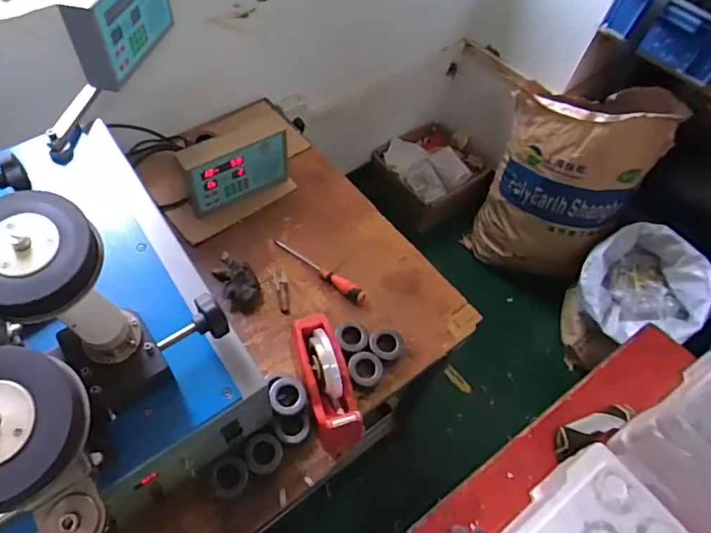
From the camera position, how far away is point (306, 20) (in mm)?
1179

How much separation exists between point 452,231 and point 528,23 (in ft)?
2.274

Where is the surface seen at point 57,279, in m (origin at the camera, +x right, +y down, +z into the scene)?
(-0.303, 0.014, 0.479)

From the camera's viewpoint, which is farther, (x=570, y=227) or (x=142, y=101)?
(x=570, y=227)

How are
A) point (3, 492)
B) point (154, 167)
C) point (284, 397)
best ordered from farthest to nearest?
1. point (154, 167)
2. point (284, 397)
3. point (3, 492)

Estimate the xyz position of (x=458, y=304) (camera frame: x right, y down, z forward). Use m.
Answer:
(0.195, 0.072, 0.997)

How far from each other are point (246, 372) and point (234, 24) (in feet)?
2.523

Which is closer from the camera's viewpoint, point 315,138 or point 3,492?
point 3,492

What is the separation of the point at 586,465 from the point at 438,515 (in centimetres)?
22.0

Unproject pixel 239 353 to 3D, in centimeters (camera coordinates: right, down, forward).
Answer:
(-16.5, 12.2, 69.8)

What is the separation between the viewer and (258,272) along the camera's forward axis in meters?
0.988

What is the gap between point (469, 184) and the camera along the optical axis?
1.735 m

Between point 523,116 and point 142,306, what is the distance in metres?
1.169

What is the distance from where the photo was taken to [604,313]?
144.2 centimetres

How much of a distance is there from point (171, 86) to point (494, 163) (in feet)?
3.570

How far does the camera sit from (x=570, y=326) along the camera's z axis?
1.582 m

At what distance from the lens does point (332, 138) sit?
1549 mm

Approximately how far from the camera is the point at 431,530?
760 millimetres

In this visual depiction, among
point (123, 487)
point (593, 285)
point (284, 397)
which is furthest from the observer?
point (593, 285)

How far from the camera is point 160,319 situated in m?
0.678

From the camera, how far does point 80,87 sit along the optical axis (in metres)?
0.803

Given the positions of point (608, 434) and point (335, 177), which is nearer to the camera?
point (608, 434)

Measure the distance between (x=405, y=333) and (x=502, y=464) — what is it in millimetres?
266
